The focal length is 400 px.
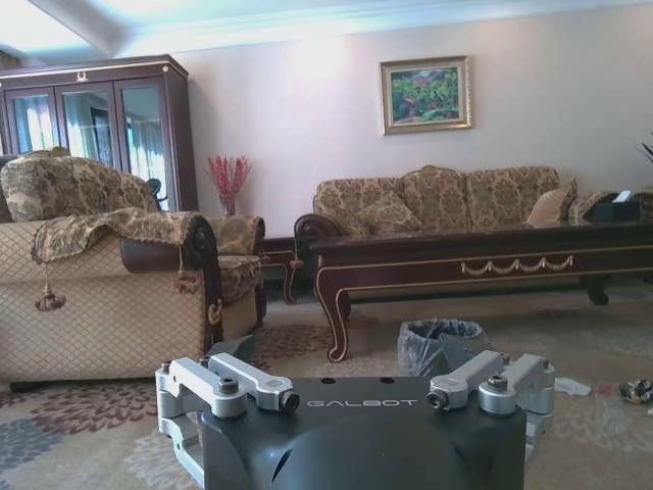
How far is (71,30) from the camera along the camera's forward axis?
3.229 meters

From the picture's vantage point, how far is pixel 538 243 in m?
1.626

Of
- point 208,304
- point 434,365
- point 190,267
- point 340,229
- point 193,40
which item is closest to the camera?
point 434,365

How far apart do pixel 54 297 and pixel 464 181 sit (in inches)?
119.48

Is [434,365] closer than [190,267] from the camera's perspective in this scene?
Yes

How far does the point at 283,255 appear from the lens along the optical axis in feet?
9.706

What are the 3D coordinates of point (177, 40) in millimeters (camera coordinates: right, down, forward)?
(-1394, -1954, 3710)

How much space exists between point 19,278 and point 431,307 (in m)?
2.136

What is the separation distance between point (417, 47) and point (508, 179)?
4.736 feet

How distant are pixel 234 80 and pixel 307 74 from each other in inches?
26.94

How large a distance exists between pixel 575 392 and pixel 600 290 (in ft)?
4.529

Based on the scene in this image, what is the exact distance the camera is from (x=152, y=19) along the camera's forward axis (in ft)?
11.720

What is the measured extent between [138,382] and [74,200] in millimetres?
799

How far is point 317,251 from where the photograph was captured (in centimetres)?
164.4

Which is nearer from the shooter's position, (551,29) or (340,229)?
(340,229)

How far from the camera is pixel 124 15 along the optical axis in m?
3.467

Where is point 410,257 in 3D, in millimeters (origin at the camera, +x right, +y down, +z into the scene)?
(344, 30, 1662)

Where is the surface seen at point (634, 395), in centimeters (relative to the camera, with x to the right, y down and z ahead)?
(89.8, 42.4, 116.5)

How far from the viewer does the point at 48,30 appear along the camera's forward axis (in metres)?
3.199

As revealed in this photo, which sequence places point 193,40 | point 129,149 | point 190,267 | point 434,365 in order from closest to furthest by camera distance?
point 434,365
point 190,267
point 129,149
point 193,40

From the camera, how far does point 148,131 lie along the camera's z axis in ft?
11.235

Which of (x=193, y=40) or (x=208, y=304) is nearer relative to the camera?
(x=208, y=304)

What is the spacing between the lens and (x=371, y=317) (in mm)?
2424
